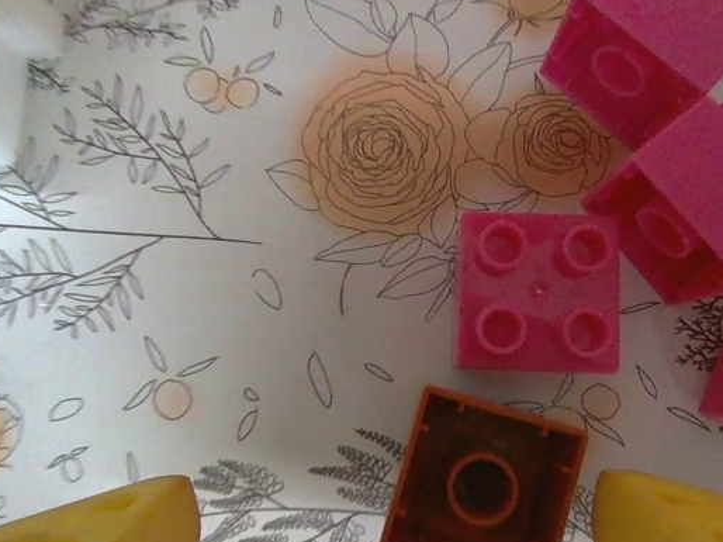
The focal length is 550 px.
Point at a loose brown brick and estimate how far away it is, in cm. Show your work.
Pixel: (484, 490)
Edges: (402, 468), (566, 515)
Apparent size = √((566 − 402)² + (515 − 468)²) = 171 px
Physical size ≈ 3.1 cm
Distance = focal length × physical size ÷ apparent size = 550 × 3.1 ÷ 171 = 10.0 cm
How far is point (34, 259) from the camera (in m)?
0.133
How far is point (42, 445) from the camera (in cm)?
12.8
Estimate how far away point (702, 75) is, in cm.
10.0
